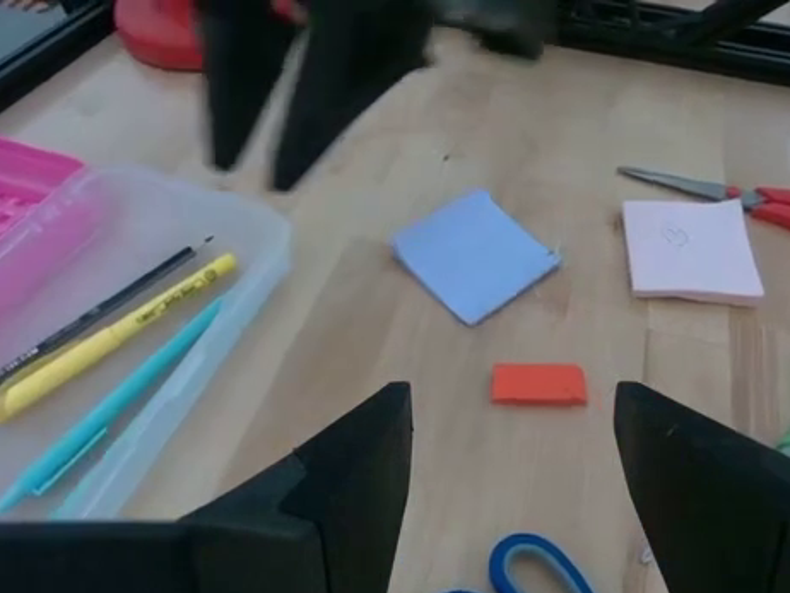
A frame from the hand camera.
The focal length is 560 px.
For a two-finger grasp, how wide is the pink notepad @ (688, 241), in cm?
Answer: Around 7 cm
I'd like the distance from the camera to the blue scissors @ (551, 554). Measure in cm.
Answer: Around 23 cm
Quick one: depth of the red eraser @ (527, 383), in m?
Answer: Around 0.29 m
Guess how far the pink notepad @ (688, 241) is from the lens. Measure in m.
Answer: Around 0.34 m
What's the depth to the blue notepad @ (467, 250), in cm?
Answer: Around 34 cm
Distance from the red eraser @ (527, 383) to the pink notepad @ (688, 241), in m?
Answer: Around 0.15 m
